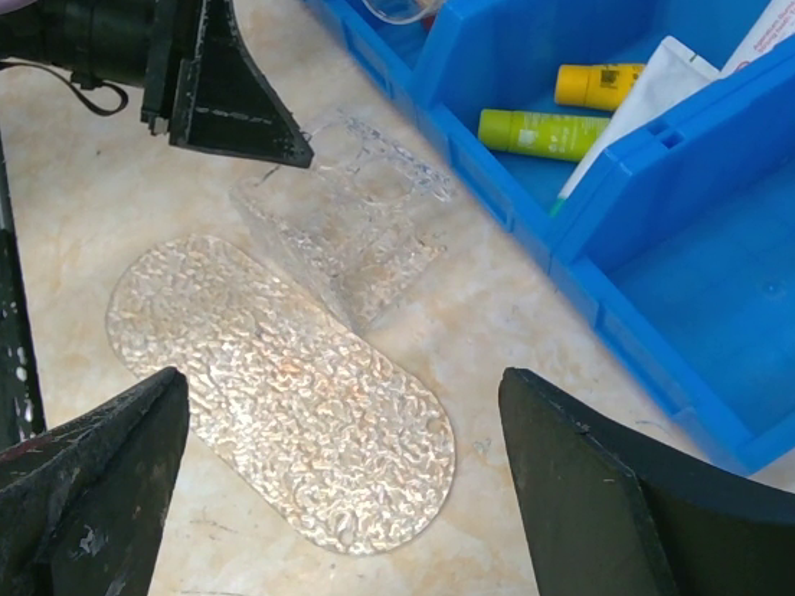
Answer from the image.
- How far is the blue bin located at (759, 376) in front of your fingers, counting only the gripper's forward direction in m? A rough figure will do.
- 0.12 m
- In the left-right direction, how far is the blue bin located at (759, 376) from the fingers in m? A rough figure will do.
- 0.24 m to the right
